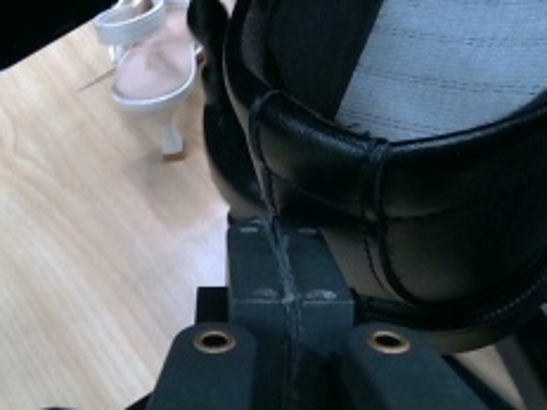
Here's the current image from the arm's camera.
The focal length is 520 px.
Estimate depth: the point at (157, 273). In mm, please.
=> Roughly 298 millimetres from the viewpoint.
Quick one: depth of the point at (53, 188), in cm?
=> Depth: 33.9 centimetres.
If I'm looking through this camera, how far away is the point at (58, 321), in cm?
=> About 28.4 centimetres.
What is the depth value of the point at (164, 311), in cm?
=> The point at (164, 311) sits about 28.4 centimetres away.
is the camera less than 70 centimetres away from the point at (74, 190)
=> yes
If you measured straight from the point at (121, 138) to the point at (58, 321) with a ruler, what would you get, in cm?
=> Straight line: 13.8 centimetres.
